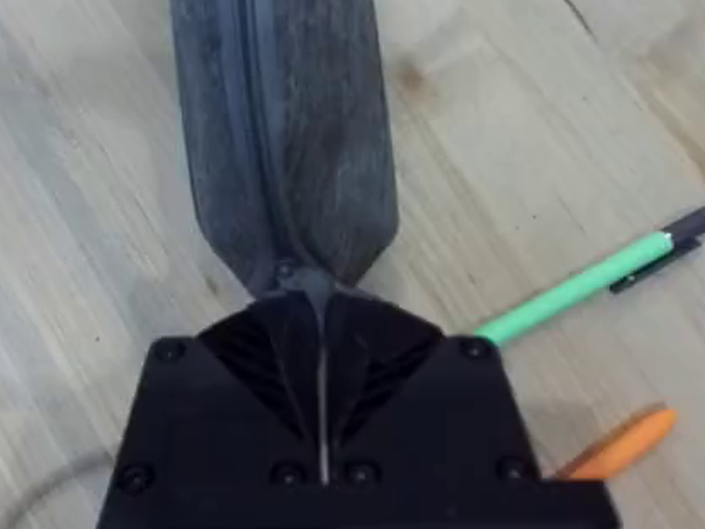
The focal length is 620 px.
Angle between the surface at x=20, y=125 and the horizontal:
0 degrees
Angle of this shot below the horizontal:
80 degrees
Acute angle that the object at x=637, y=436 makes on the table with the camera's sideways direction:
34 degrees
